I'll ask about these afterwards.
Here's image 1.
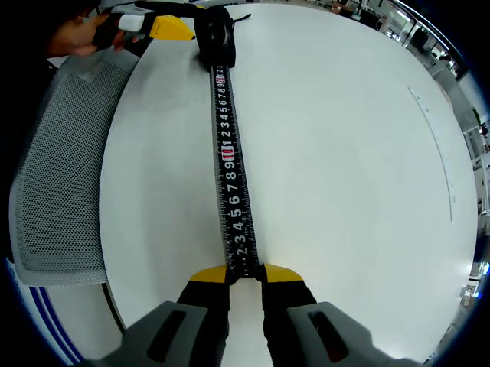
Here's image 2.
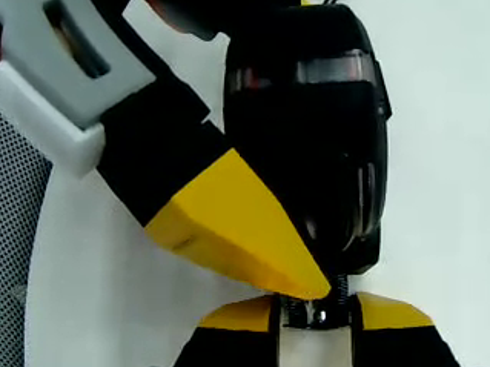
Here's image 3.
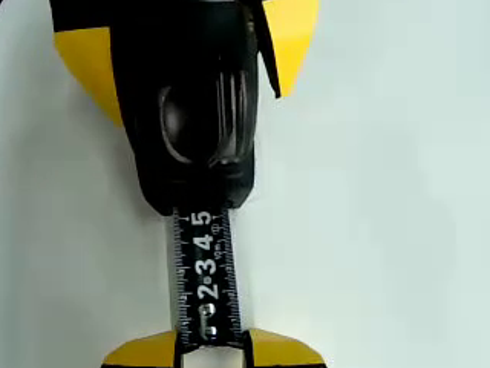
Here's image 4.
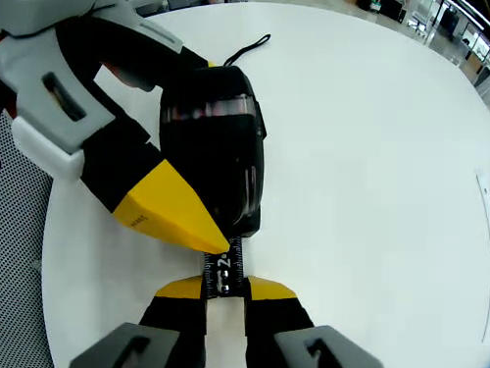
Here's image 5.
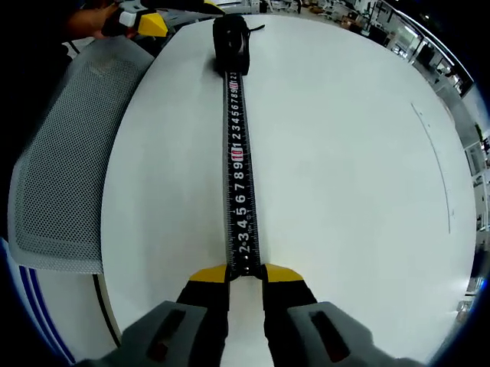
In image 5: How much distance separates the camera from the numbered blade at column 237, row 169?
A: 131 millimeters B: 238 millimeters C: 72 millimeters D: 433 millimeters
A
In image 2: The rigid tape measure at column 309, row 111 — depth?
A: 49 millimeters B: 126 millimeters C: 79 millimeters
C
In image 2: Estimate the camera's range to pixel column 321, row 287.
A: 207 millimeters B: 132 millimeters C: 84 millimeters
C
